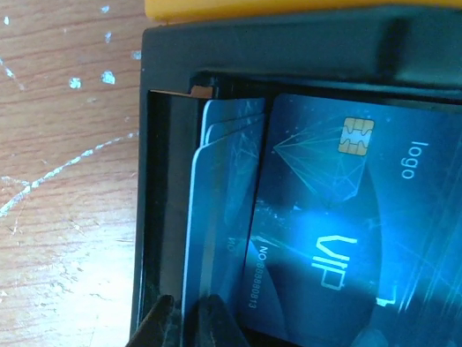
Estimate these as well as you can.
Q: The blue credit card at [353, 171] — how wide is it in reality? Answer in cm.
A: 5.4
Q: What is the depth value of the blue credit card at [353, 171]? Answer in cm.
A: 10.6
